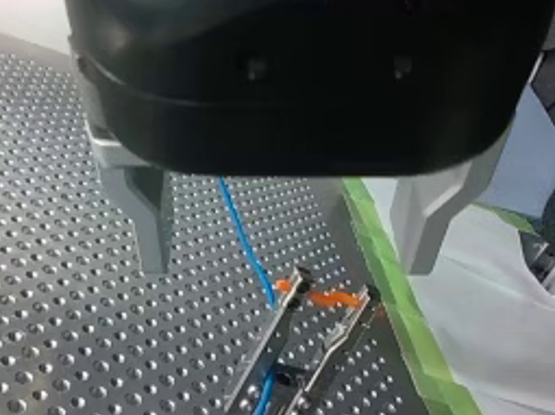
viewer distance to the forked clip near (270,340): 21.8 centimetres.
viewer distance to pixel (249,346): 44.7 centimetres.
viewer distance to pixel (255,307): 49.1 centimetres.
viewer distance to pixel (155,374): 38.6 centimetres.
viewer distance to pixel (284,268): 56.2 centimetres.
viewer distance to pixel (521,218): 101.3 centimetres.
